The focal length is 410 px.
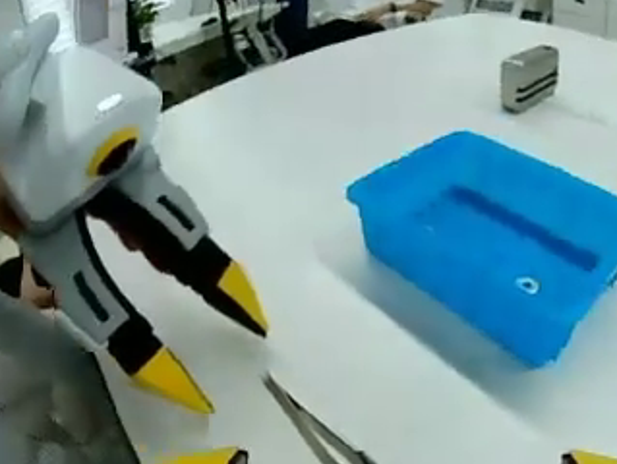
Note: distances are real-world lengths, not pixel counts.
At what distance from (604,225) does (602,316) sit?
2.49 inches

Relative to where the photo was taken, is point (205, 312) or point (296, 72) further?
point (296, 72)

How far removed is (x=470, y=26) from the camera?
2.870ft

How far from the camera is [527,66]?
0.40 m

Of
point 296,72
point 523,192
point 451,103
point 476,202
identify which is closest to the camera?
point 523,192

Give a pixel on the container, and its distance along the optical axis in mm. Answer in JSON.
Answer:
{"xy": [501, 236], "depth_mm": 275}

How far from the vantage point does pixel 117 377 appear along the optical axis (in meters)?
0.25

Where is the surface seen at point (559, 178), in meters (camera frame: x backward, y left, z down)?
(-0.243, -0.171, -0.040)

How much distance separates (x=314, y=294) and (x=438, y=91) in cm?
38.6

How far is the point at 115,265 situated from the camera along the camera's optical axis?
1.182 feet

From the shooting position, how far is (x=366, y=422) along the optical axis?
196mm

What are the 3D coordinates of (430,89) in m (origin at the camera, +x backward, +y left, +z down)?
(-0.535, -0.164, -0.204)

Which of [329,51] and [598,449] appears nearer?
[598,449]

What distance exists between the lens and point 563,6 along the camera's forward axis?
192.9 centimetres

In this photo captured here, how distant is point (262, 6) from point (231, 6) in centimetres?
19.7

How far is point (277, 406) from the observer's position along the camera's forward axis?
8.48 inches

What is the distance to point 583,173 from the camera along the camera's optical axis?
32.1 centimetres

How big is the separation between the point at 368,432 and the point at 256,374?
7.8 cm
